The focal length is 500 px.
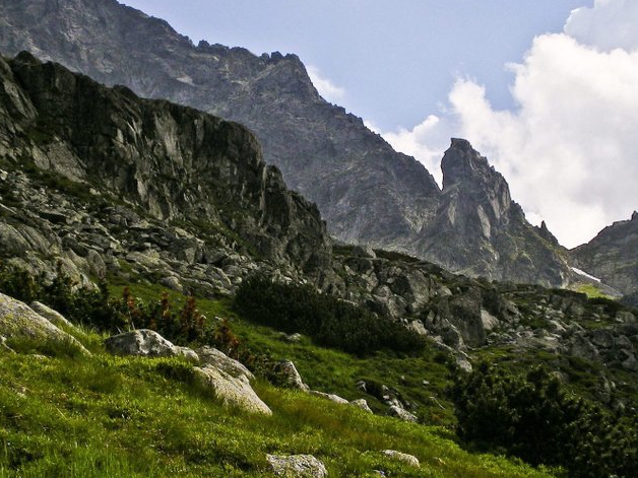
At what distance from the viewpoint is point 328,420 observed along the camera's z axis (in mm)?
12523

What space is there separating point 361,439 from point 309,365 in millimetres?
21955

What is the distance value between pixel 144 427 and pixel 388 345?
135 ft

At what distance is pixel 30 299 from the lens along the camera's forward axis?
16.3m

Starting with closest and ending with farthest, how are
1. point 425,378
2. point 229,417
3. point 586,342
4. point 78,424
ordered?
point 78,424 → point 229,417 → point 425,378 → point 586,342

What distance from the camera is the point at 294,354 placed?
112ft

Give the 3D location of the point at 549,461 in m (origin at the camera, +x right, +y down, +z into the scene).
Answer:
(7.58, 7.38, 16.78)

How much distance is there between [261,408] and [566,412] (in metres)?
11.5

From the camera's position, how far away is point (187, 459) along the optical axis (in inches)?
268

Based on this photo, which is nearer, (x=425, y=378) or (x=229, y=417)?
(x=229, y=417)

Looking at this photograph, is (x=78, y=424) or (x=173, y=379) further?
(x=173, y=379)

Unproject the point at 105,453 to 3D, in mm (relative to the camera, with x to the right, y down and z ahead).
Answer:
(-2163, 2168, 4888)

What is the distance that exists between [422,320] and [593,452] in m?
60.2

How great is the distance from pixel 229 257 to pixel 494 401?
48.5m

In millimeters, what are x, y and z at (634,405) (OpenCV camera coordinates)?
(31573, 16797, 51511)

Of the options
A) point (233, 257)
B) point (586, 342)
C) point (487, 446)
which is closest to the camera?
point (487, 446)

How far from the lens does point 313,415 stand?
41.6 ft

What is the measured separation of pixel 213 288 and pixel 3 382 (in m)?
40.8

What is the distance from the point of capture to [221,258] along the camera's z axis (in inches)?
2437

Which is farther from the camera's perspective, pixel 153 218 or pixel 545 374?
pixel 153 218

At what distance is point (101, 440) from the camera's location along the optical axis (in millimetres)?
6270

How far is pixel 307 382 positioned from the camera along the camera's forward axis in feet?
96.9

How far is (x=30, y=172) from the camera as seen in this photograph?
65.1 meters
